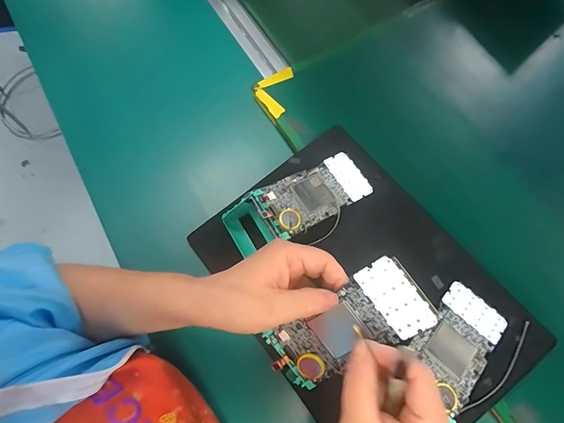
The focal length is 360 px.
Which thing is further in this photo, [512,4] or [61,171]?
[61,171]

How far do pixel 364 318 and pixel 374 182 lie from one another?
20.6 centimetres

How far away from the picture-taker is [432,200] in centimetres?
68.7

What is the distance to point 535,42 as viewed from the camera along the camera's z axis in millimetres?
601

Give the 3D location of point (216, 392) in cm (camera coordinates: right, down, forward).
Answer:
(-12.2, 33.8, 67.8)

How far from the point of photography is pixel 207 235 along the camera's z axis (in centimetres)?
45.9

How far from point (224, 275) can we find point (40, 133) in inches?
58.73

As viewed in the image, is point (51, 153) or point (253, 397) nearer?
point (253, 397)

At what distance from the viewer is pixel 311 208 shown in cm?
42.1

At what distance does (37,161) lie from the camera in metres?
1.432

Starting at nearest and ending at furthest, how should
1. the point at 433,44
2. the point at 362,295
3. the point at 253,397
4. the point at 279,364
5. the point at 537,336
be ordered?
the point at 362,295 < the point at 279,364 < the point at 537,336 < the point at 433,44 < the point at 253,397

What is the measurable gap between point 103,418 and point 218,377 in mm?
451

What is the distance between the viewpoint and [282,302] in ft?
0.896

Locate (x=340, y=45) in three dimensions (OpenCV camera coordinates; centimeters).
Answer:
(9.5, -27.3, 59.5)

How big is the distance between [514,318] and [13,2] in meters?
0.987

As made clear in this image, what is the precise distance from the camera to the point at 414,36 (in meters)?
0.594

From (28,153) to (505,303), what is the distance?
1.639m

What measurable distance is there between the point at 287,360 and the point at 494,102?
0.571 metres

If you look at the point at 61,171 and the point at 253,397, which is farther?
the point at 61,171

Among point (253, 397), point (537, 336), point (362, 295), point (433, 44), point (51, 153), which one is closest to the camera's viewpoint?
point (362, 295)

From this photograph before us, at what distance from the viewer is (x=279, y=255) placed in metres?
0.282

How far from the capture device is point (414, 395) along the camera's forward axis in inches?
9.11

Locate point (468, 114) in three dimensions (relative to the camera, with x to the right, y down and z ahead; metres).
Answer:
(0.330, -0.171, 0.640)
